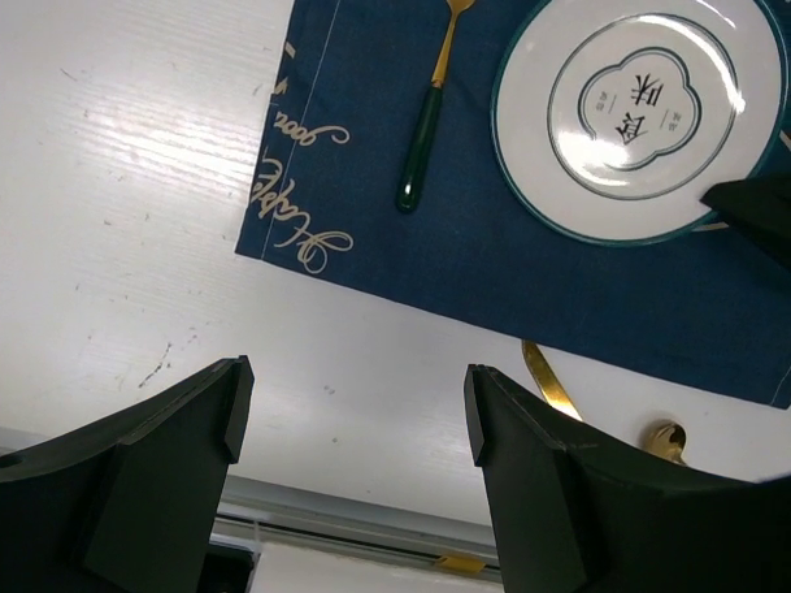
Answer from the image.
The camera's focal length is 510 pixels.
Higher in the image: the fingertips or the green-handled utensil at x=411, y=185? The green-handled utensil at x=411, y=185
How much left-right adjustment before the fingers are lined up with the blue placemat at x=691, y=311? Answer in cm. Right: 25.0 cm
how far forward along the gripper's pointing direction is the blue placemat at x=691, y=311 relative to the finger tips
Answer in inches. 6.8 in
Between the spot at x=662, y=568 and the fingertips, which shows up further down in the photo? The spot at x=662, y=568
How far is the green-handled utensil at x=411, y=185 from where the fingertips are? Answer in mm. 225 mm
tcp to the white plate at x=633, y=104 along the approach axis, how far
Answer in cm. 25.9 cm
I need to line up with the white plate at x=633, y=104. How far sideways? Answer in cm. Right: 18.4 cm
